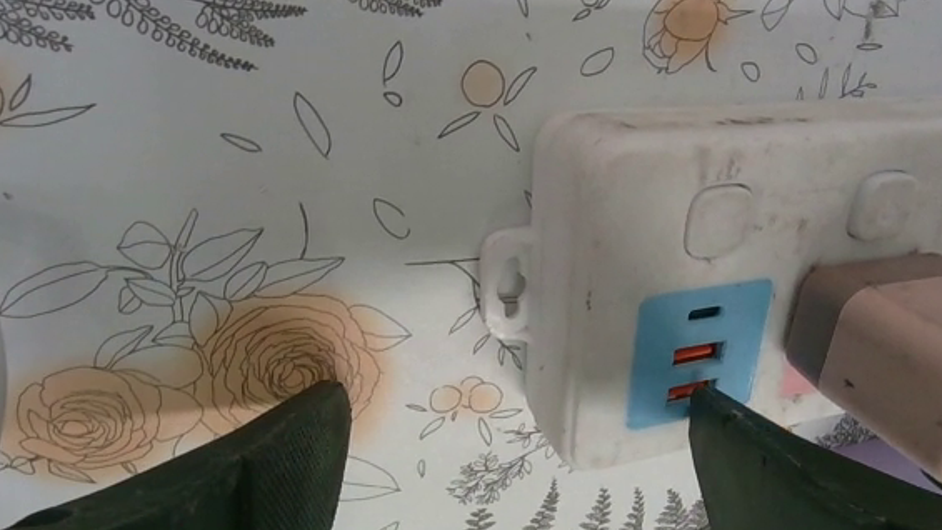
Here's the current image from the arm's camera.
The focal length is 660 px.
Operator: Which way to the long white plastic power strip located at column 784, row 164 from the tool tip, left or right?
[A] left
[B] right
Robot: [B] right
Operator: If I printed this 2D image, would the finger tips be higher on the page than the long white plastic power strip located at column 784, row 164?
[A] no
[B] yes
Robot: [A] no
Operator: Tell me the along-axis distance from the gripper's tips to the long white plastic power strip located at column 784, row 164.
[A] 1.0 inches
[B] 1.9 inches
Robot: [A] 1.0 inches
